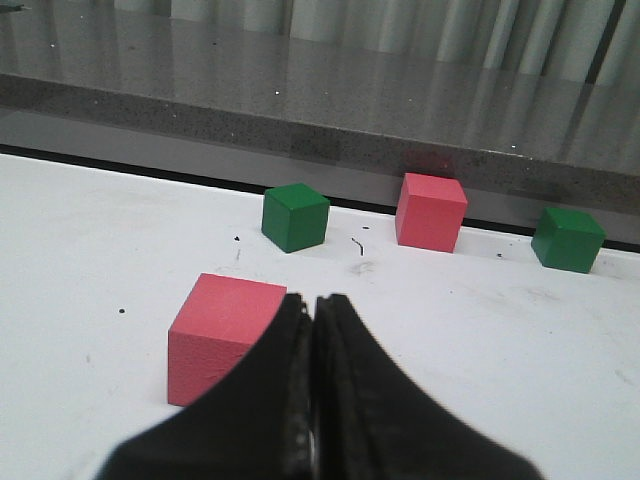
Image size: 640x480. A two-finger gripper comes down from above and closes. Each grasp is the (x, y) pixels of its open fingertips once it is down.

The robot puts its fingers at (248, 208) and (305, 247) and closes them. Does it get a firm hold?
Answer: Yes

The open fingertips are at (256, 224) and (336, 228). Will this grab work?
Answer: Yes

